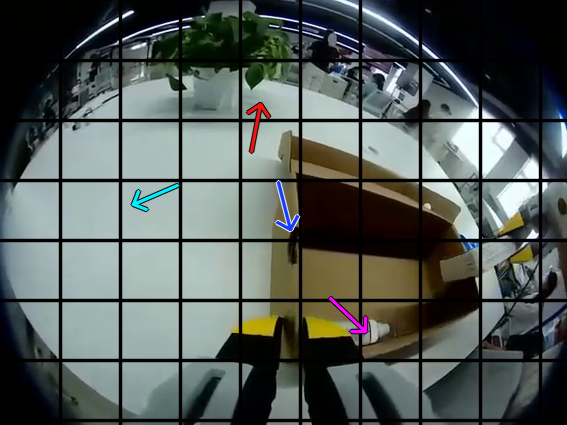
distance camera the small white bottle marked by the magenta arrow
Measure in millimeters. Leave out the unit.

158

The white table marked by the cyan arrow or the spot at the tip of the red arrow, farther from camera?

spot at the tip of the red arrow

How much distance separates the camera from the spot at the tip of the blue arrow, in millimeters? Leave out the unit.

132

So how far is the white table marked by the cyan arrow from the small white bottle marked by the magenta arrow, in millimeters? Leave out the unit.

331

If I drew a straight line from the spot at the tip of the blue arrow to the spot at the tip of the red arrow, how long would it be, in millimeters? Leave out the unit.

524

